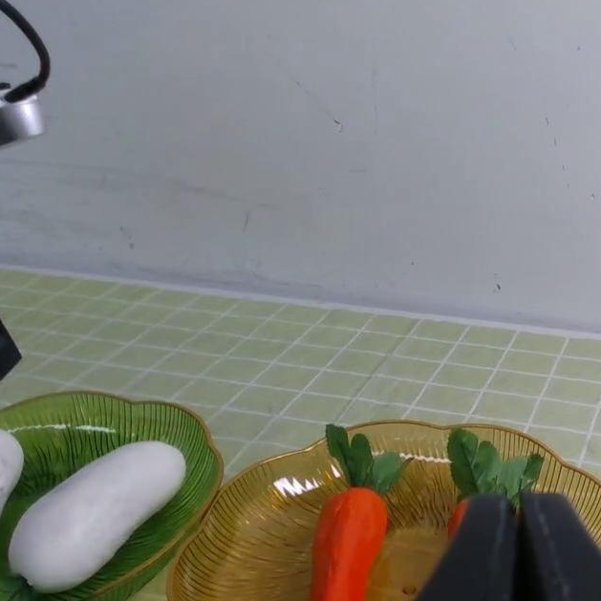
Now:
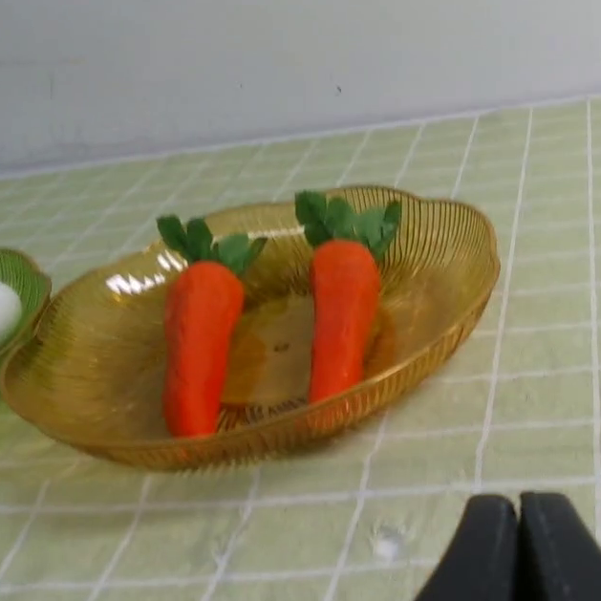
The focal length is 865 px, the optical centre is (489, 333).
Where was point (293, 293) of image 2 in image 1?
[427, 521]
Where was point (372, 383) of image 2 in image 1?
out of view
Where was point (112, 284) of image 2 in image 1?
[277, 484]
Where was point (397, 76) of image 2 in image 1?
[554, 291]
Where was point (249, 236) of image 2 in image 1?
[401, 456]
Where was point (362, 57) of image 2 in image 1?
[527, 267]
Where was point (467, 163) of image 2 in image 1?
out of view
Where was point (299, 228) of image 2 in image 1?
[446, 459]
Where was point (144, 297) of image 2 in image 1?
[301, 498]
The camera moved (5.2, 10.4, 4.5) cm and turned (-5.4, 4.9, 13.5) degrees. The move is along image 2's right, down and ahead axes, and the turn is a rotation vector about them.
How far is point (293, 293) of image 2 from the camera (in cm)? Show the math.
In image 1: (427, 521)
Lens distortion: small
Corrected for the turn = (427, 521) rotated by (5.4, -4.9, -13.5) degrees = (390, 457)
Parallax in y = 457 - 293 = 164 px
Pixels from centre = 457 - 333 = 124 px
Depth = (focal length × move down - pixels from centre × move ahead) / parallax = (865 × 10.4 - 124 × 4.5) / 164 = (8996 - 558) / 164 = 8438 / 164 = 51.5 cm
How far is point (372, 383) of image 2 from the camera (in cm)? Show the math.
In image 1: out of view, so can't triangulate
Depth ≈ 36.0 cm
